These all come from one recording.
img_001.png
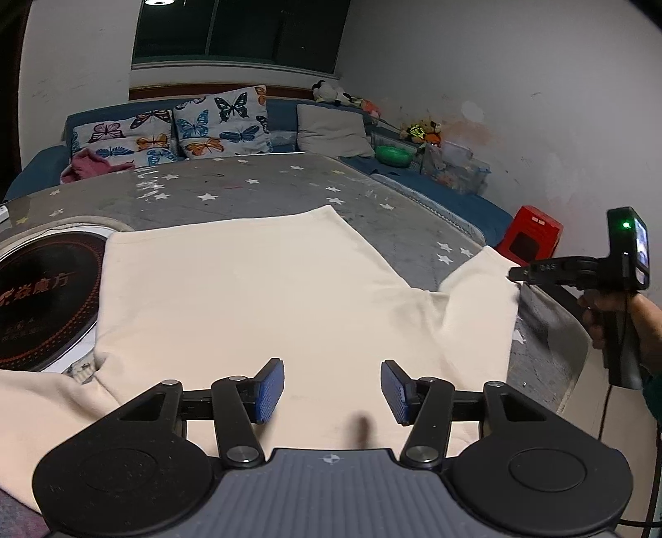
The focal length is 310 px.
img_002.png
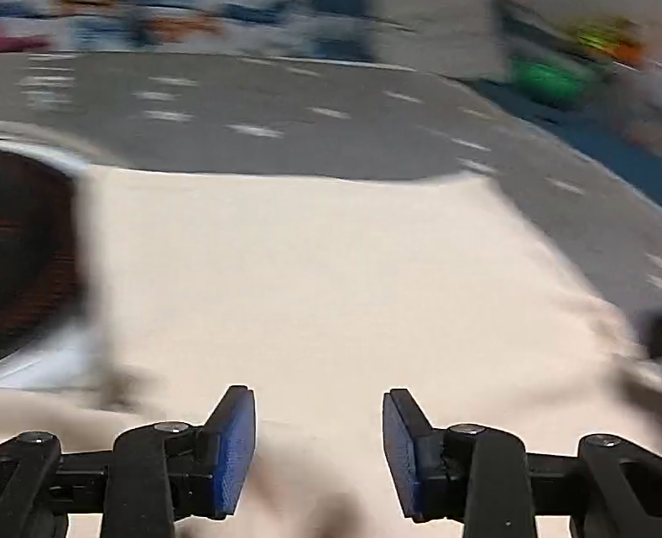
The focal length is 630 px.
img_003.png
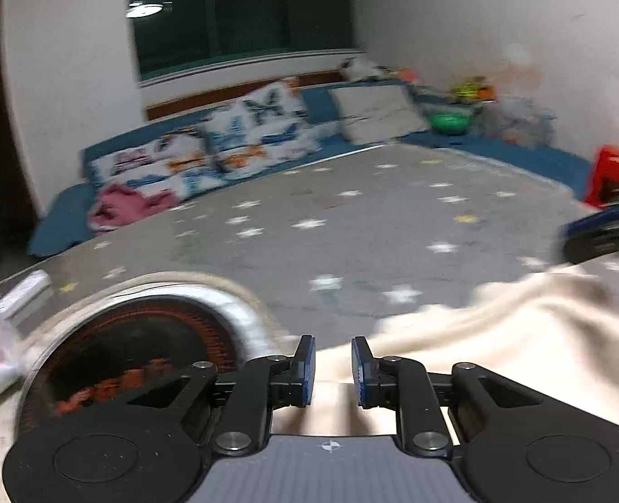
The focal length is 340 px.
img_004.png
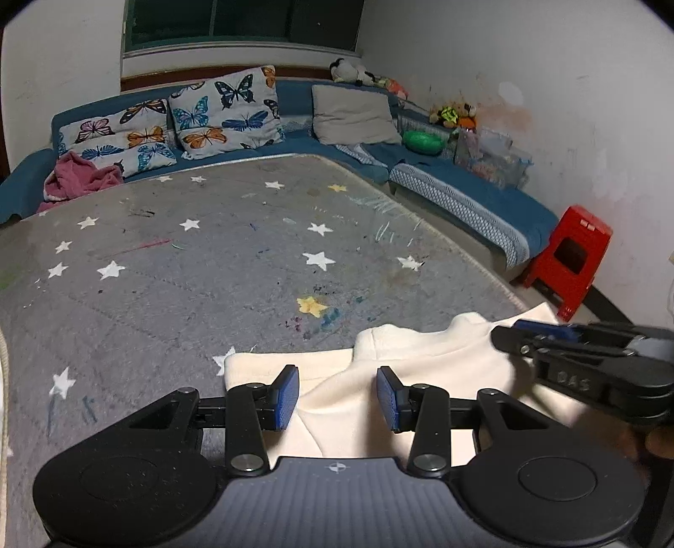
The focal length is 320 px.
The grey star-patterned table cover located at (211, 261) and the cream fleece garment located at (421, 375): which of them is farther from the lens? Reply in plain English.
The grey star-patterned table cover is the farther one.
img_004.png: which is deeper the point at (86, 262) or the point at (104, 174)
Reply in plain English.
It's the point at (104, 174).
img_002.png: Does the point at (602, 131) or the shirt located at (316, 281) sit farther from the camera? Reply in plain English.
Farther: the point at (602, 131)
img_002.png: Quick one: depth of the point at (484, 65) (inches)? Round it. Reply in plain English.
86 in or so.
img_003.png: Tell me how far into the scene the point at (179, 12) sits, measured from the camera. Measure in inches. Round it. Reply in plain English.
Roughly 75 in.
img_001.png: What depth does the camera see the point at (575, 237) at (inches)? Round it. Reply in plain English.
Around 57 in.
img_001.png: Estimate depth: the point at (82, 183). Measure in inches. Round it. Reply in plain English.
15 in or so.
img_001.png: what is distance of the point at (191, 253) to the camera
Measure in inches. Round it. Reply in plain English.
About 11 in from the camera.
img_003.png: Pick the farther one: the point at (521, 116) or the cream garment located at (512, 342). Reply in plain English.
The point at (521, 116).
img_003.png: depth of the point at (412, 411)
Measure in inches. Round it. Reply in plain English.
About 3 in.
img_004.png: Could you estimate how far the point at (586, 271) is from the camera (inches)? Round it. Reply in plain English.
Close to 46 in.
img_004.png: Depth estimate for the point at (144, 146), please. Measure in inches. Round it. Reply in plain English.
Close to 44 in.
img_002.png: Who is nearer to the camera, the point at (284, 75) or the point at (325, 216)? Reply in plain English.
The point at (325, 216) is closer to the camera.
